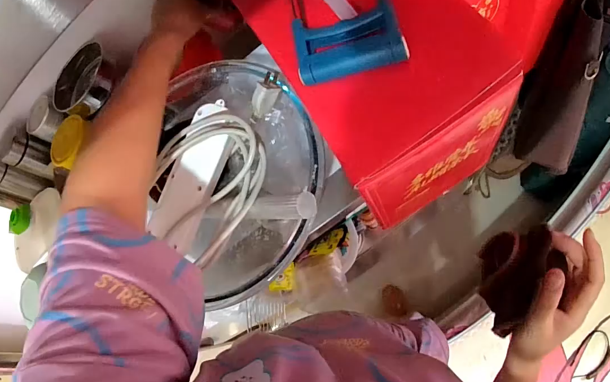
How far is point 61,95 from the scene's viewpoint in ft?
1.388

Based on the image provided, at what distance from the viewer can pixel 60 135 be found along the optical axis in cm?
41.1

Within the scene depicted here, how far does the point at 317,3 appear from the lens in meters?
0.277

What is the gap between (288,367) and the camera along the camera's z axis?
253 mm

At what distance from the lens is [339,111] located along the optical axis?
242mm

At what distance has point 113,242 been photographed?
0.236 meters

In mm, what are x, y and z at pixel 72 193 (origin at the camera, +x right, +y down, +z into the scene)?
(-198, 5, 250)

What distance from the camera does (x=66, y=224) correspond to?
8.97 inches

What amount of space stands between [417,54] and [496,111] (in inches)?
3.17

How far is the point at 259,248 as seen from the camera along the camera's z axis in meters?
0.452

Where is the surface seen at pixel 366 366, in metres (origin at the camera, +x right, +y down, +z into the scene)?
(0.065, 0.164, 0.296)

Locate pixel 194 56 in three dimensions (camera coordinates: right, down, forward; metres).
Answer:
(-0.157, -0.198, 0.462)

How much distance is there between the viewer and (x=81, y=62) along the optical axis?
418 millimetres
